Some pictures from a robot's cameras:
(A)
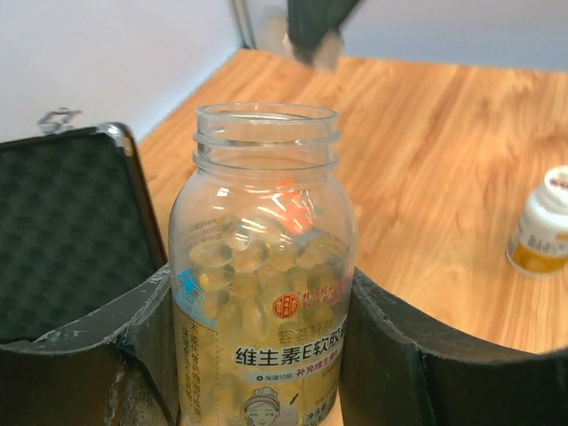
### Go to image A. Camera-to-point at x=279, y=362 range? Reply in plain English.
Somewhere near 9.0 cm.

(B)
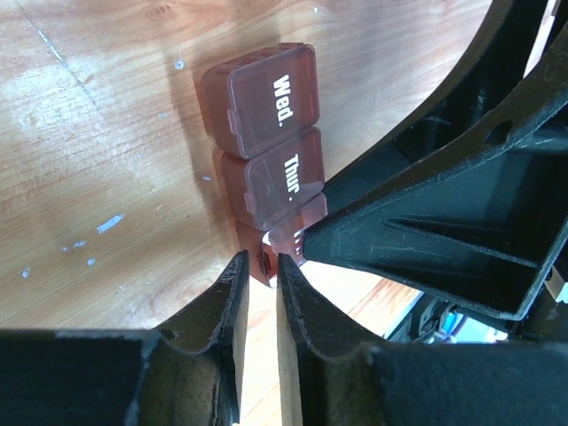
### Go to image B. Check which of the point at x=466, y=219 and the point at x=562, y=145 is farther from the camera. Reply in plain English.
Farther: the point at x=466, y=219

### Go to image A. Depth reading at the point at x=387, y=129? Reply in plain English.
That's 57.0 cm.

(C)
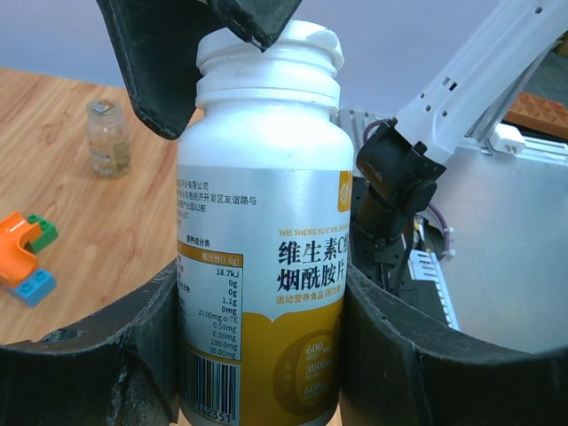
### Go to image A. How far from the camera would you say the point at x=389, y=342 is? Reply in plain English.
7.9 cm.

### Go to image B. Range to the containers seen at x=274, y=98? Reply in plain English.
Around 12.3 cm.

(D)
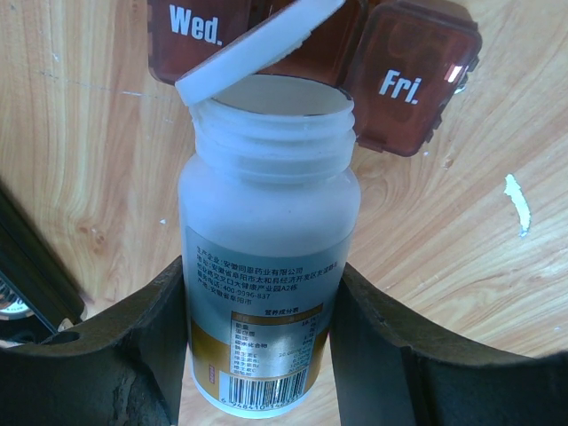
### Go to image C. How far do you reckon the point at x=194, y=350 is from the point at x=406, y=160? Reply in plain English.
I'd say 36.0 cm.

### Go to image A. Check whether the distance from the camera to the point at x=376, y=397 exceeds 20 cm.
No

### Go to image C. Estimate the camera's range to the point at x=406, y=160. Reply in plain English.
I'd estimate 41.2 cm.

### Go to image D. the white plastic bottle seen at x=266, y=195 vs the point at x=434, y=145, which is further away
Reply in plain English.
That would be the point at x=434, y=145.

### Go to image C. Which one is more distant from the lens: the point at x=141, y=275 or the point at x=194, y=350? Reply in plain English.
The point at x=141, y=275, I'd say.

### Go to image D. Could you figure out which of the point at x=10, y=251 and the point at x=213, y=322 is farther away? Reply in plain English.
The farther one is the point at x=10, y=251.

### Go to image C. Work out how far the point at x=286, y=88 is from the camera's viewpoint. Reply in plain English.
9.3 cm, roughly.

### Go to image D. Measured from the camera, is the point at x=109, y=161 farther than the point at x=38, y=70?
Yes

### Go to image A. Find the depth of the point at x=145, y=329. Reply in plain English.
Close to 7.8 cm.

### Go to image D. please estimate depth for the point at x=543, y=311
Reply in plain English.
Estimated at 18.7 cm.

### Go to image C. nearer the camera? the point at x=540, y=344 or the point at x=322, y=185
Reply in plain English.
The point at x=322, y=185, it seems.

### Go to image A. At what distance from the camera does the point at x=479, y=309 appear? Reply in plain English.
That's 36.8 cm.

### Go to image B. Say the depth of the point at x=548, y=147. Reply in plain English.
10.5 cm, roughly.

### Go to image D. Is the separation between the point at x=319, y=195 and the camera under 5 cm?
No

